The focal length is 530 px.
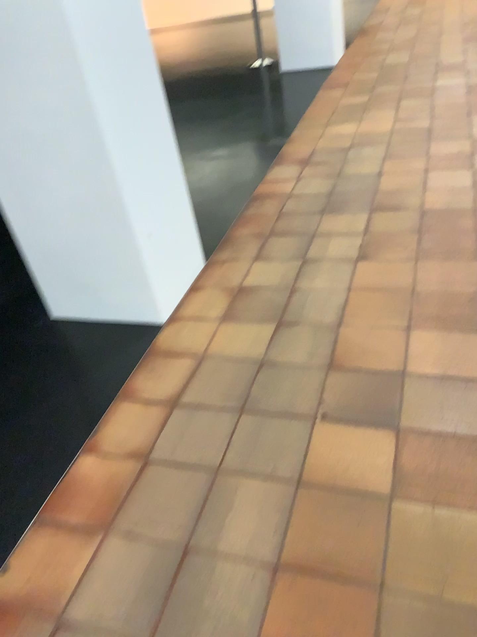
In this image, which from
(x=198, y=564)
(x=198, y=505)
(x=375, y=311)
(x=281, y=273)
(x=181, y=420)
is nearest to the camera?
(x=198, y=564)

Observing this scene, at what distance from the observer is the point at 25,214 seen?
2158mm

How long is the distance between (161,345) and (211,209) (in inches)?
51.4

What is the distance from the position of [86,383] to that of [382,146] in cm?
260

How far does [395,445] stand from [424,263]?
1.03 meters

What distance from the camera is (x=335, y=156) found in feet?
11.7

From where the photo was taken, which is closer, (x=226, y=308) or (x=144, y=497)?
(x=144, y=497)

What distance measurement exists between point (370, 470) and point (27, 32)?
171cm

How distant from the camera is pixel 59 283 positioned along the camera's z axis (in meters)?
2.36

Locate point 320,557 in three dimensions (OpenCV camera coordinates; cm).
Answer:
(21, 61, 133)

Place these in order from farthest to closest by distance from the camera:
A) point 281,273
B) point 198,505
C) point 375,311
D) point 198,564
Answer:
point 281,273, point 375,311, point 198,505, point 198,564

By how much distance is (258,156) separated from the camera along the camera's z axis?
152 inches

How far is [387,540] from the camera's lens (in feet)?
4.38

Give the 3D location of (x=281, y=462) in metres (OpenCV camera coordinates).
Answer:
(0.13, 0.45, 1.59)

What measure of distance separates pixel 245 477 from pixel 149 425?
422 mm

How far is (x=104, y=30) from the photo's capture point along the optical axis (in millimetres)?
1820

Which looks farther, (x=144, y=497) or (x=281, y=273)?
(x=281, y=273)

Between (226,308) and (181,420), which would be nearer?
(181,420)

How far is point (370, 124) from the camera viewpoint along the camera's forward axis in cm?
401

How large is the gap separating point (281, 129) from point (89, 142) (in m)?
2.77

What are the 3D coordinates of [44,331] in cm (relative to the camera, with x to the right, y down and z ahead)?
(-88, 9, 242)

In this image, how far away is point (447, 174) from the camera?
3062 millimetres

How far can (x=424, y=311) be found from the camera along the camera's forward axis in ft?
6.73
